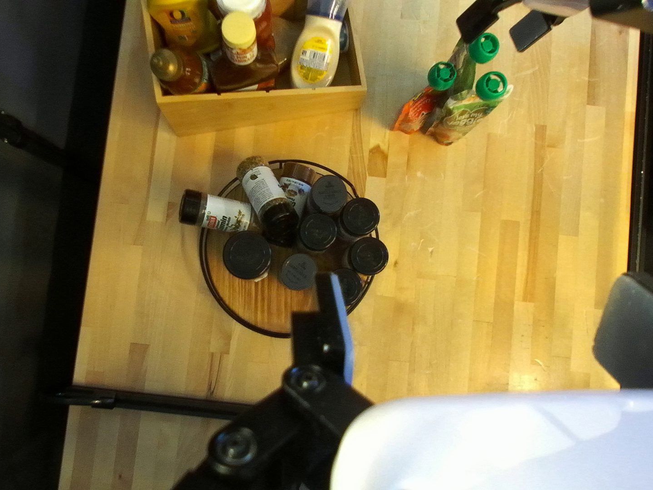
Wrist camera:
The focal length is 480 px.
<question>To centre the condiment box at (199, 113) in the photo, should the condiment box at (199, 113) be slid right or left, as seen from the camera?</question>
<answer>Right.</answer>
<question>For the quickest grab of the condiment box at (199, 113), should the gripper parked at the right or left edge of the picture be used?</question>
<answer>Left.</answer>
